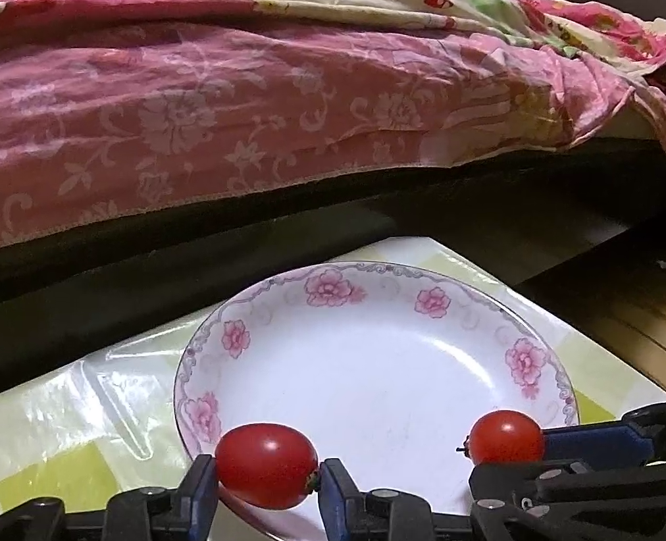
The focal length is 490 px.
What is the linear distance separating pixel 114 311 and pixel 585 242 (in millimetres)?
627

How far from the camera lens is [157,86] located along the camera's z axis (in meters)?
0.241

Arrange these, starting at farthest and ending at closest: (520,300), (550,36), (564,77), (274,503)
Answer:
(550,36) → (564,77) → (520,300) → (274,503)

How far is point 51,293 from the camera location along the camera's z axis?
0.735 feet

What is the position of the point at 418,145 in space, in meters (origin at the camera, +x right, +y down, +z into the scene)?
(0.065, -0.095, 0.360)

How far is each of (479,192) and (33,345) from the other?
365 millimetres

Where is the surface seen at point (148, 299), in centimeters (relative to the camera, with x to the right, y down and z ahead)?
(-10.4, 1.4, 26.3)

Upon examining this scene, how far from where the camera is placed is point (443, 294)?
0.896ft

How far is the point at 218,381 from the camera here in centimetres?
21.7

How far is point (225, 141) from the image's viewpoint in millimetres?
274

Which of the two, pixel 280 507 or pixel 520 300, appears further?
pixel 520 300

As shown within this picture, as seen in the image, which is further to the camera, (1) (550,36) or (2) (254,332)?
(1) (550,36)

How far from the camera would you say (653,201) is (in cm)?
84.2

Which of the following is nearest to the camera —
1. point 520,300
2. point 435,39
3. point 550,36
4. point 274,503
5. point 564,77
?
point 274,503

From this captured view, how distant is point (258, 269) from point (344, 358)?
0.282ft

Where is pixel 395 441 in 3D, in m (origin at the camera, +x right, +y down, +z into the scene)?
(0.030, 0.077, 0.213)

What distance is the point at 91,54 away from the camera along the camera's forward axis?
0.226 metres

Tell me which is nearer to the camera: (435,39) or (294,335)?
(294,335)

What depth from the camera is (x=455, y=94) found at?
1.216 feet

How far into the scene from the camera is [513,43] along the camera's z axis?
0.524 metres

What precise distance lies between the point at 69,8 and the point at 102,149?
91mm

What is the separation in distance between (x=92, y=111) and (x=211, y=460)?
0.189 m

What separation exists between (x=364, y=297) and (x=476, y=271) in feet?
0.354
